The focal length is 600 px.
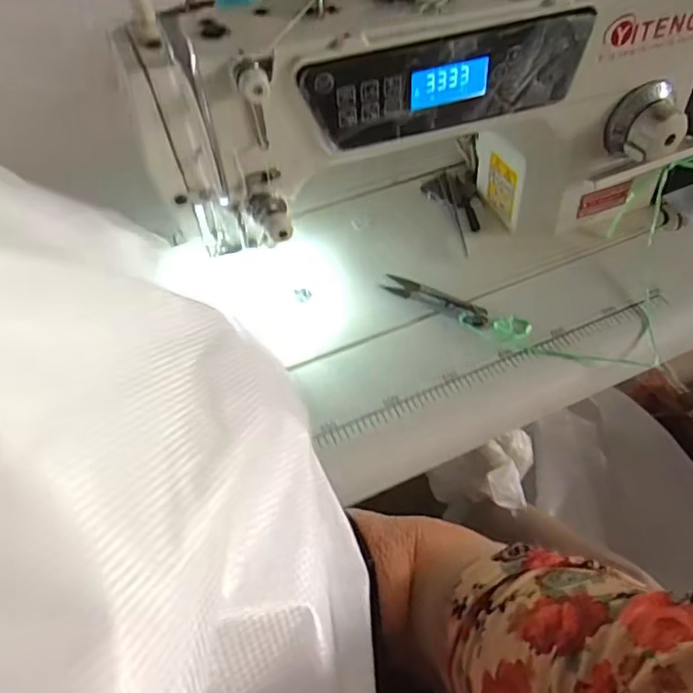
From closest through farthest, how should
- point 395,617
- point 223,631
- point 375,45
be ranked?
point 223,631 < point 395,617 < point 375,45

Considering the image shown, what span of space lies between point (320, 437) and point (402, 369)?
0.270 ft

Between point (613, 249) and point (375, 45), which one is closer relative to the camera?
point (375, 45)

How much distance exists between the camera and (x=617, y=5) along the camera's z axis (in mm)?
374

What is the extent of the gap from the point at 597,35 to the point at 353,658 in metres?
0.399

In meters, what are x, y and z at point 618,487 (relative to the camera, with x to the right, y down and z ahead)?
(0.367, 0.189, 0.785)

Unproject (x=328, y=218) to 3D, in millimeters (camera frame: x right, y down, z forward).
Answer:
(-16, -120, 560)

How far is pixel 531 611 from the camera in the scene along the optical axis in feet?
0.705

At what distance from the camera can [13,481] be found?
158 mm

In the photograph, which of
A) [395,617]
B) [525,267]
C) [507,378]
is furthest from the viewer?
[525,267]

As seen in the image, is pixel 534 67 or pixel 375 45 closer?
pixel 375 45

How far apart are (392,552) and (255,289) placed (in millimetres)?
299

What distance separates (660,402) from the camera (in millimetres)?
981

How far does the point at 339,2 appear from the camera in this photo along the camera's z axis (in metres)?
0.373

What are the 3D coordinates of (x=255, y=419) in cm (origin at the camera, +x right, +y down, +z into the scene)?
(-3.6, 2.9, 24.3)

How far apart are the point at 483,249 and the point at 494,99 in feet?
0.526

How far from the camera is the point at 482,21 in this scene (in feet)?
1.189

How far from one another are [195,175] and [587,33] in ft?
0.896

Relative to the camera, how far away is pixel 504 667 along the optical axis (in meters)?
0.208

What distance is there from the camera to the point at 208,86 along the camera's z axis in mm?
339

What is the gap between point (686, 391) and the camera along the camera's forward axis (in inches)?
38.43

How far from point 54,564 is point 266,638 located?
0.089 m

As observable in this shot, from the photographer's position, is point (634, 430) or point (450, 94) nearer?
point (450, 94)
